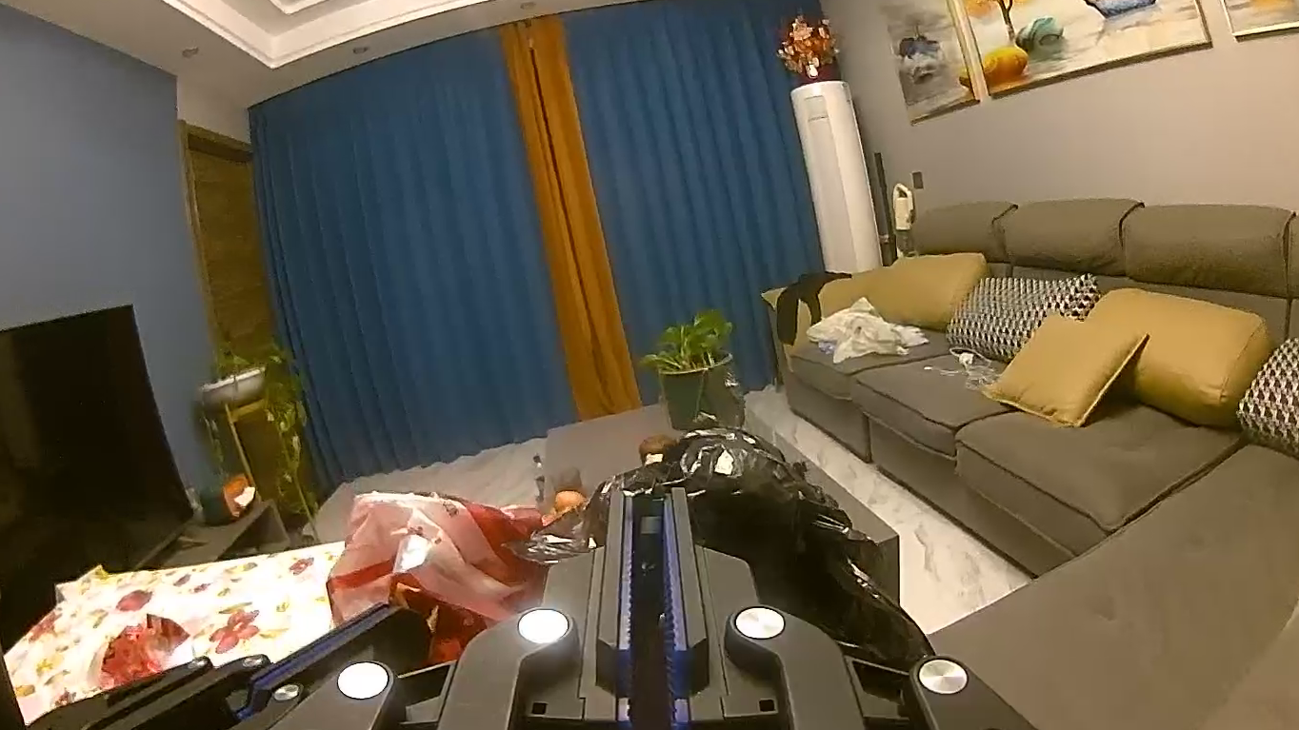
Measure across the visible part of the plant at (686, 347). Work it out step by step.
Actual size ≈ 24.0 cm
Edge pixels: (647, 367), (731, 326)
Size in the image = √((731 − 647)² + (367 − 326)²) = 93 px
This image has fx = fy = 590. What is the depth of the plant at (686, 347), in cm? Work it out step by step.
Distance = focal length × actual size / size in the image = 590 × 24.0 / 93 = 152.3 cm
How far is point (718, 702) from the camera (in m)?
0.07
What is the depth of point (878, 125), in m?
3.04
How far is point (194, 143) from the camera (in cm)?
221.4
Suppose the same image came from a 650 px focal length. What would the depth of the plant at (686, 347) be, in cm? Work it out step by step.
Distance = focal length × actual size / size in the image = 650 × 24.0 / 93 = 167.7 cm
